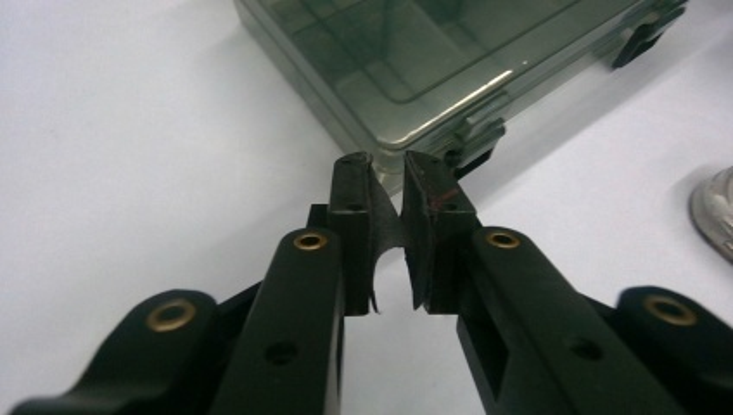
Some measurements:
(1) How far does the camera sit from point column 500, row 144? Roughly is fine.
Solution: Approximately 0.18 metres.
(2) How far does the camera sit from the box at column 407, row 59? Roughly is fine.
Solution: Approximately 0.14 metres.
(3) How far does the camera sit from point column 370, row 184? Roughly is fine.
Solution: Approximately 0.10 metres.
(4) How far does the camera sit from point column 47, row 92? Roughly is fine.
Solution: Approximately 0.17 metres.
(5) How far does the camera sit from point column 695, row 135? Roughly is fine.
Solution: Approximately 0.18 metres.
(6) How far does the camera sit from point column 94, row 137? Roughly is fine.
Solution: Approximately 0.17 metres.
